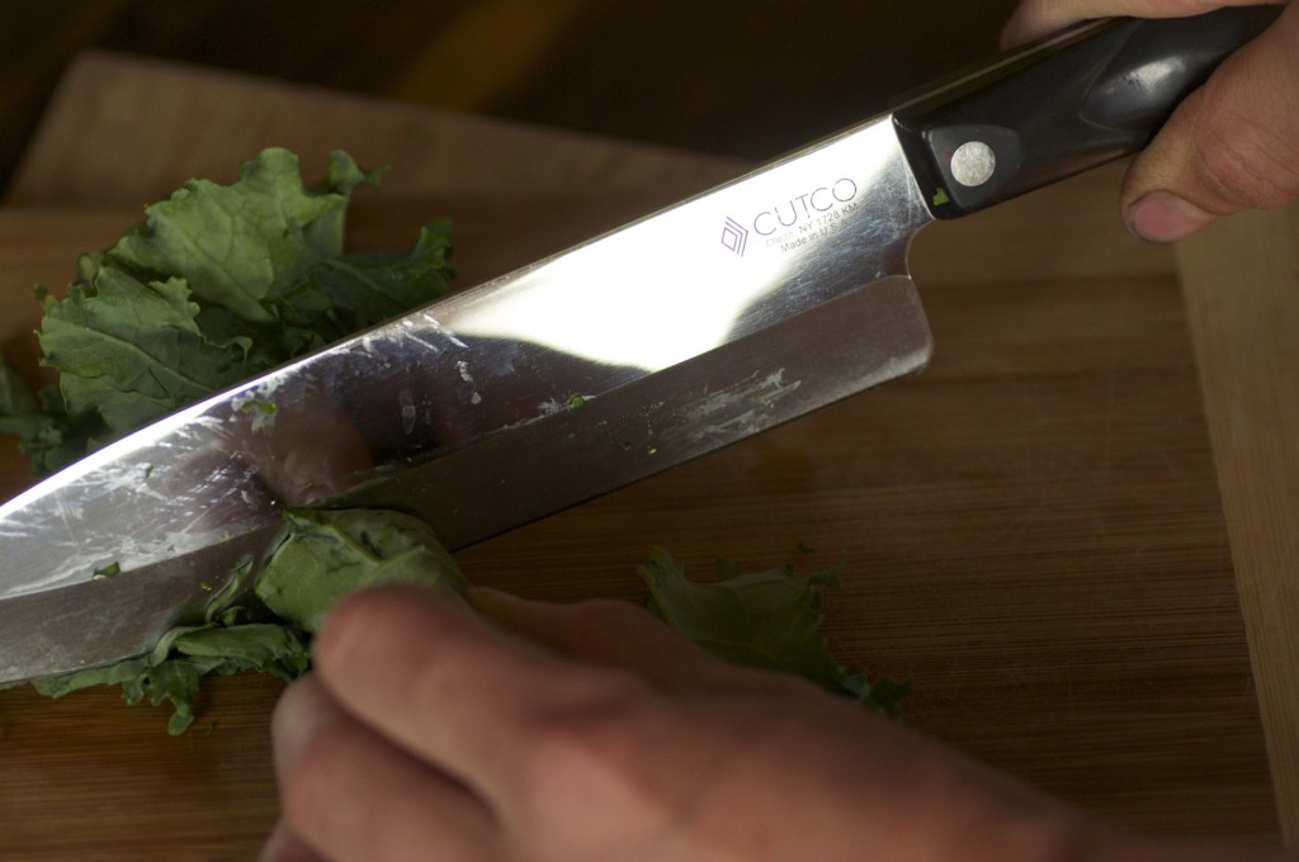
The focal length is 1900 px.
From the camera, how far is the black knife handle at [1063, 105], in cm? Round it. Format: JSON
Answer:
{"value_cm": 35}
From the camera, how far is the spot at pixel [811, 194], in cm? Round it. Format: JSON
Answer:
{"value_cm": 35}
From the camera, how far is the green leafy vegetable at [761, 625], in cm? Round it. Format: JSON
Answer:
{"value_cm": 35}
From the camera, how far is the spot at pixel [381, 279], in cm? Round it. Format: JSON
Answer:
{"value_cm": 38}
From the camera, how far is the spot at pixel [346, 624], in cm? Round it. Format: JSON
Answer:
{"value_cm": 28}
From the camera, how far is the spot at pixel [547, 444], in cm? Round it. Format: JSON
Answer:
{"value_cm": 36}
